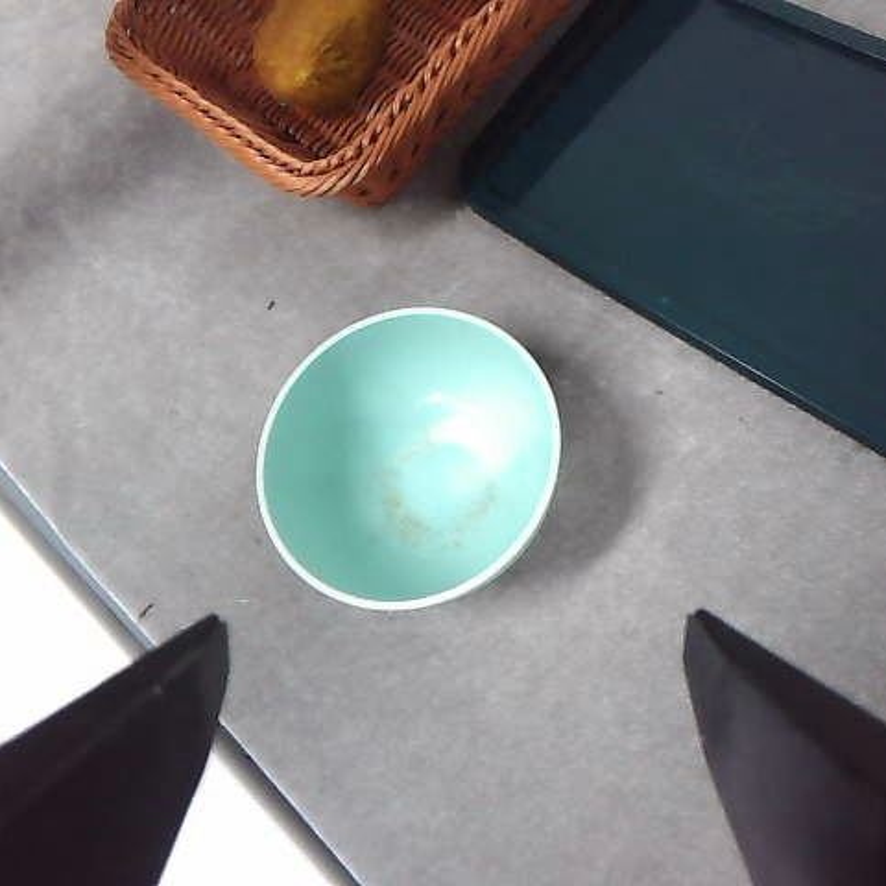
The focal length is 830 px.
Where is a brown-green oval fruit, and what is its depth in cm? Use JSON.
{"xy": [320, 48], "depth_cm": 40.9}
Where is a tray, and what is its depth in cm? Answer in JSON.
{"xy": [774, 203], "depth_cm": 36.2}
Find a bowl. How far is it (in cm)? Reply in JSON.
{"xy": [410, 458], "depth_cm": 37.0}
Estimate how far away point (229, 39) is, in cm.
46.7
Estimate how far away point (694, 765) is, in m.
0.302
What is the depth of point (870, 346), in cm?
33.1
